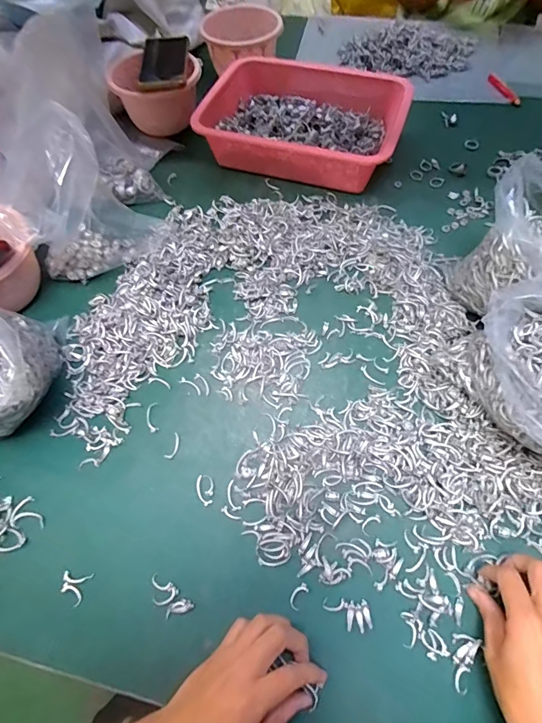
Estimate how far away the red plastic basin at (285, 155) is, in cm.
67.2
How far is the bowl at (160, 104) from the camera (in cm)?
69.9
